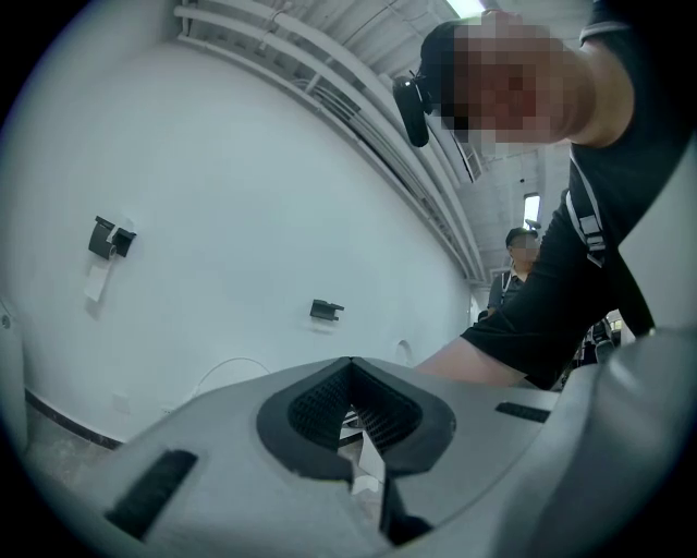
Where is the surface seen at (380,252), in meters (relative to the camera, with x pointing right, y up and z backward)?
(0.280, 0.213, -1.390)

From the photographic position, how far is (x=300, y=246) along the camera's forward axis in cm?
91.6

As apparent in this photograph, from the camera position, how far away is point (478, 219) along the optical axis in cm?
208.9

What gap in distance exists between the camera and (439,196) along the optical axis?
1599mm

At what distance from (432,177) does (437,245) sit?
1150 mm

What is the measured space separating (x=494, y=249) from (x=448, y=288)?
4.307ft

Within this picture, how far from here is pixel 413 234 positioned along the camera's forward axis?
1827 mm

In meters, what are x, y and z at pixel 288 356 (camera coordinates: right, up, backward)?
(-0.326, -0.435, -0.813)

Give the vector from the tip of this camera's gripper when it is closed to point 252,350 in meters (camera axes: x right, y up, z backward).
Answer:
(-0.478, -0.307, -0.591)

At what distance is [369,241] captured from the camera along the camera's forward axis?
130.8 centimetres

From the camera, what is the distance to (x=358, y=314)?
3.831 feet

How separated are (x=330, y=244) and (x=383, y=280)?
1.916 ft

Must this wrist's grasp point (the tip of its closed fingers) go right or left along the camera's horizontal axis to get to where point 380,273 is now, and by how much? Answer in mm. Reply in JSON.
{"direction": "right", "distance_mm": 266}

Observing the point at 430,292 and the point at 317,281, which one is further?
the point at 430,292

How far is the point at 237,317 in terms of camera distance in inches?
26.68

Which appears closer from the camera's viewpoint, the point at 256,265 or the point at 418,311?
the point at 256,265

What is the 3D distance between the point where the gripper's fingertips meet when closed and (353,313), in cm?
104.6

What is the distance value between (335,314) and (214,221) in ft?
2.803

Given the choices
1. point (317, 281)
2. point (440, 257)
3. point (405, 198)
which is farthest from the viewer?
point (440, 257)

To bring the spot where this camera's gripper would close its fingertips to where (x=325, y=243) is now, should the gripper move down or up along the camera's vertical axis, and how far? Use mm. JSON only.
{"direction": "up", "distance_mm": 267}

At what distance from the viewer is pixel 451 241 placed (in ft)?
7.923

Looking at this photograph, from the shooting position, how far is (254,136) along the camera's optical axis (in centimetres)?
72.2

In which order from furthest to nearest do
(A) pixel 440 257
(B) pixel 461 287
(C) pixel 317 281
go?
(B) pixel 461 287 → (A) pixel 440 257 → (C) pixel 317 281

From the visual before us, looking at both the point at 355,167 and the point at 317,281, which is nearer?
the point at 317,281

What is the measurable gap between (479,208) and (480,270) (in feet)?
5.211

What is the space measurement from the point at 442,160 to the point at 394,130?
0.580 meters

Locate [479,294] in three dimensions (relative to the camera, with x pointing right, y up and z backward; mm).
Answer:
(3761, -510, -3956)
